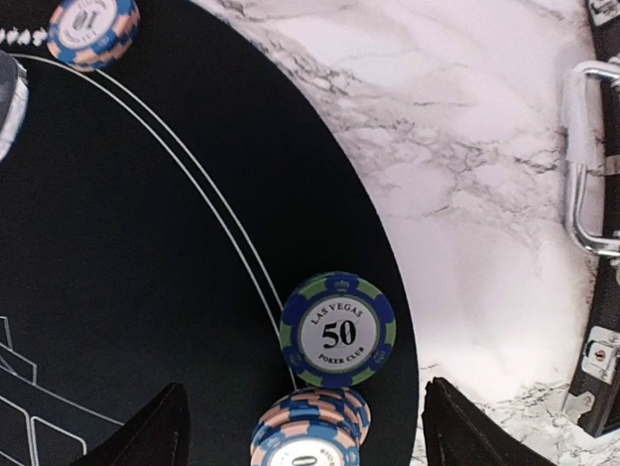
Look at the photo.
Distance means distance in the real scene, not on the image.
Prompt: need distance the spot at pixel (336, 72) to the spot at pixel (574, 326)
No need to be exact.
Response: About 18 centimeters.

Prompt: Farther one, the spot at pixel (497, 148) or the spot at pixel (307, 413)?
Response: The spot at pixel (497, 148).

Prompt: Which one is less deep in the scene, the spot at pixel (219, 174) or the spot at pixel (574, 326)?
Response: The spot at pixel (219, 174).

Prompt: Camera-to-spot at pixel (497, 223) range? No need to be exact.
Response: About 14 centimeters.

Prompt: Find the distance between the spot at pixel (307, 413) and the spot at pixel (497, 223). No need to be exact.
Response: About 11 centimeters.

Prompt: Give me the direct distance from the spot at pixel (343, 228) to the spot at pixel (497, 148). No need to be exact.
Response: About 8 centimeters.

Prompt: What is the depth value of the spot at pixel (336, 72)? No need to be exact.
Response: About 13 centimeters.

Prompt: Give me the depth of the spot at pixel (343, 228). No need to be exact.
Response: About 13 centimeters.

